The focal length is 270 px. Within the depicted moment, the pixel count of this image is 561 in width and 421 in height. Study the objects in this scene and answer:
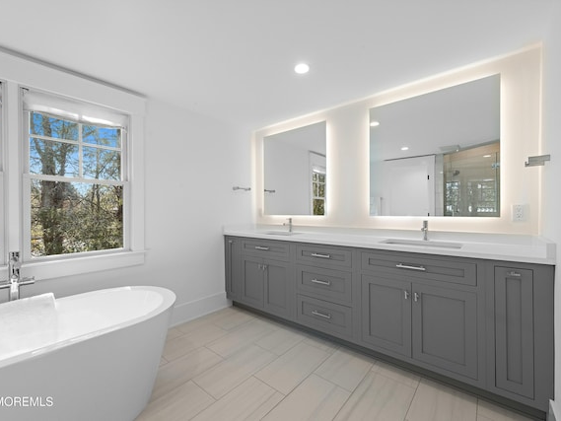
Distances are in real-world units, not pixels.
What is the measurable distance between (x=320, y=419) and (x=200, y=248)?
6.69ft

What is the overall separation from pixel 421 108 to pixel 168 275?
2872 mm

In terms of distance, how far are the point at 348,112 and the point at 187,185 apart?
188 cm

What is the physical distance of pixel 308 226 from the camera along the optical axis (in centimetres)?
320

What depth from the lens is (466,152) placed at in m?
2.21

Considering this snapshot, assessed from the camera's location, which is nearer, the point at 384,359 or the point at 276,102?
the point at 384,359

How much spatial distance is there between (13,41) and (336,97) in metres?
2.47

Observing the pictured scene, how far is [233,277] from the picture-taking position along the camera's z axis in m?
3.21

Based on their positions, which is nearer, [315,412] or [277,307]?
[315,412]

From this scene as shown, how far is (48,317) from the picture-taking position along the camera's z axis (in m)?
1.70

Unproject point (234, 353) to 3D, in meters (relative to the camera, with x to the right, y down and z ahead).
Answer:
(-0.39, 1.19, 2.24)

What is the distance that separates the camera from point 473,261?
1718mm

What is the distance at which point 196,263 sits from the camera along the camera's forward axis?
9.91ft

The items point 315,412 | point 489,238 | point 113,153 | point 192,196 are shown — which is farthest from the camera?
point 192,196

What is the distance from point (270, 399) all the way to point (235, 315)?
1.40 metres

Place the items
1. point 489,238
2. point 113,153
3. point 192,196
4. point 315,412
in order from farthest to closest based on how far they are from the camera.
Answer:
1. point 192,196
2. point 113,153
3. point 489,238
4. point 315,412

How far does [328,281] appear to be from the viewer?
239cm

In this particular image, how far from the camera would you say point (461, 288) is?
1.76 meters

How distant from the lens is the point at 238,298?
10.3 feet

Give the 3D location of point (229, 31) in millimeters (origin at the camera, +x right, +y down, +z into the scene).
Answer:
(-317, -1095, 1641)

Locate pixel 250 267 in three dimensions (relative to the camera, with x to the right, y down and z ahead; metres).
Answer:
(-0.34, 0.64, 3.02)

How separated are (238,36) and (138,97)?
4.34 ft

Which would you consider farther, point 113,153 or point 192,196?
point 192,196
